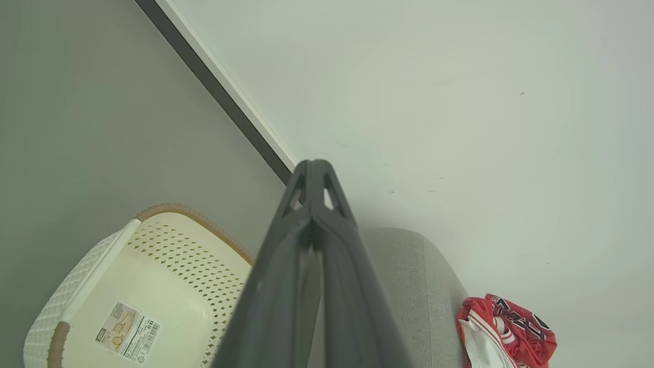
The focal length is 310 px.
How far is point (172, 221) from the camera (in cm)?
40.8
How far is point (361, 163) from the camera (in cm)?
75.5
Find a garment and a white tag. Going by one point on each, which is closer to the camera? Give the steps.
Garment: pixel (510, 343), depth ≈ 54.5 cm
White tag: pixel (128, 332), depth ≈ 44.3 cm
Compare the depths: 44.3 < 54.5
Answer: white tag
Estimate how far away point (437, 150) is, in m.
0.70
